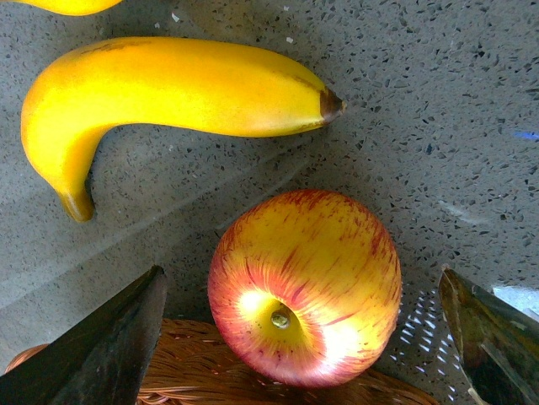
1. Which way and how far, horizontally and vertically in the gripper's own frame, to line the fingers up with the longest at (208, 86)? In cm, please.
3.1 cm to the left, 4.6 cm up
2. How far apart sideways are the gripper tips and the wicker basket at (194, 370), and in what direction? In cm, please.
4.1 cm to the left
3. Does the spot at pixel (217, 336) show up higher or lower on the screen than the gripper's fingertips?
lower
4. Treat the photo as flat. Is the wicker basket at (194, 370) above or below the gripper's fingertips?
below
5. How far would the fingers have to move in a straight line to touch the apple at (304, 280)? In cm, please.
0.2 cm
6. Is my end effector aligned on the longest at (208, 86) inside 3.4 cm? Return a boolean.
false
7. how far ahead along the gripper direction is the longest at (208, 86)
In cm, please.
5.4 cm
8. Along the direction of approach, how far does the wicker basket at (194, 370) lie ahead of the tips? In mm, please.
12 mm
